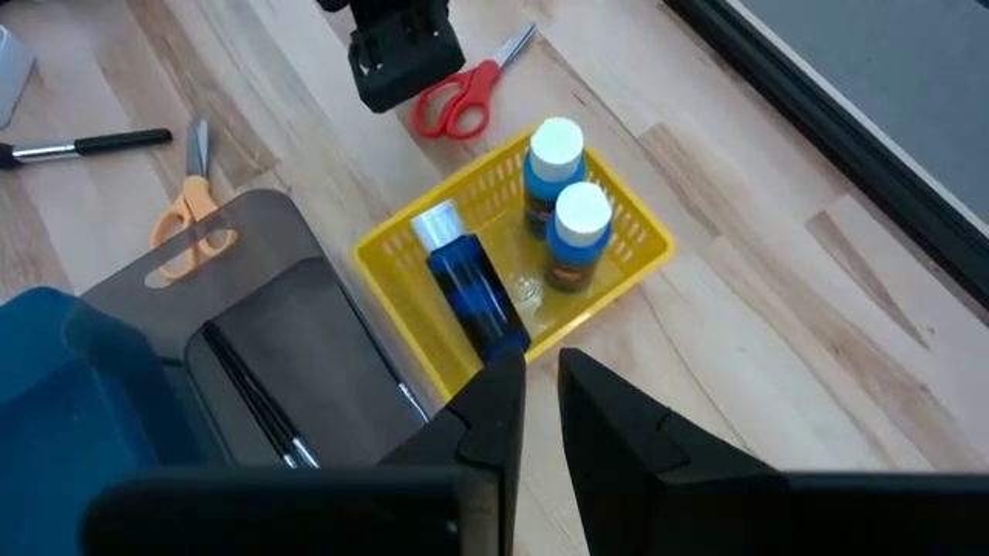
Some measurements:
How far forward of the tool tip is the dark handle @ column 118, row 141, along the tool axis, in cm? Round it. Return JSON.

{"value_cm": 30}

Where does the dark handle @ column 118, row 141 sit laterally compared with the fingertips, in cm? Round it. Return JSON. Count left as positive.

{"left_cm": 30}

